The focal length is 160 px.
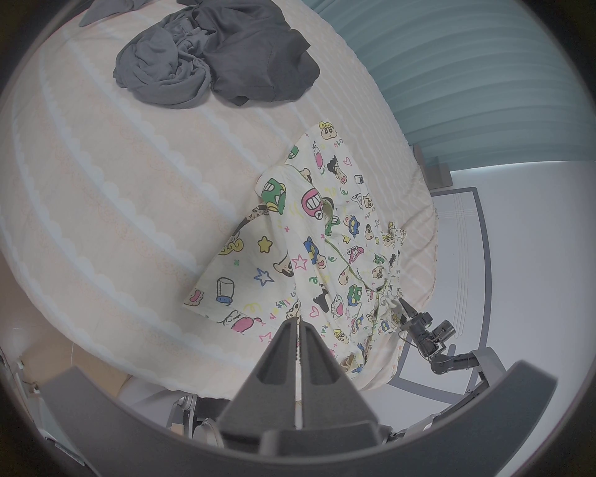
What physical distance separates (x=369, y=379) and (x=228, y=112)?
0.804 m

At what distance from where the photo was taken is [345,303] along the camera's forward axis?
32.1 centimetres

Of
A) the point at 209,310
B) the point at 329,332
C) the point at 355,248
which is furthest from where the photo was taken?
the point at 355,248

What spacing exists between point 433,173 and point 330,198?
5.130 ft

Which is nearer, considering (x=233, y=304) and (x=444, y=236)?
(x=233, y=304)

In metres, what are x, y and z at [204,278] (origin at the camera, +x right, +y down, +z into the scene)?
(-0.104, 0.044, 0.162)

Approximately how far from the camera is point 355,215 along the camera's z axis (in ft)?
1.113

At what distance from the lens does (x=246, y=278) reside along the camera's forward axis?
0.628ft

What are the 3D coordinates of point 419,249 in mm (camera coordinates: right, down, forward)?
(543, 47, 607)

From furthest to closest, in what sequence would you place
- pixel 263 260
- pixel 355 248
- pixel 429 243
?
pixel 429 243 → pixel 355 248 → pixel 263 260

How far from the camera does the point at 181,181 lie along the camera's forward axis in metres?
0.154

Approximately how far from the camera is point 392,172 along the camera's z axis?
0.580m

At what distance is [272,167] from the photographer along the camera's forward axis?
226mm

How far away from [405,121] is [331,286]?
156.2 centimetres

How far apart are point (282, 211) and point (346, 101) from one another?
0.471 metres

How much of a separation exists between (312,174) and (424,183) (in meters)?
0.964

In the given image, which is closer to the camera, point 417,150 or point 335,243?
point 335,243

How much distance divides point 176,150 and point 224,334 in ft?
0.756

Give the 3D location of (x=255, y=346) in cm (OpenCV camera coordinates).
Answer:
(-5.9, 15.0, 19.5)

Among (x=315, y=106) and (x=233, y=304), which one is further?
(x=315, y=106)

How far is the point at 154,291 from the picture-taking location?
0.430 ft

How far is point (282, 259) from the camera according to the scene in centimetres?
21.5

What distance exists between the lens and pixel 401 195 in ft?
2.044
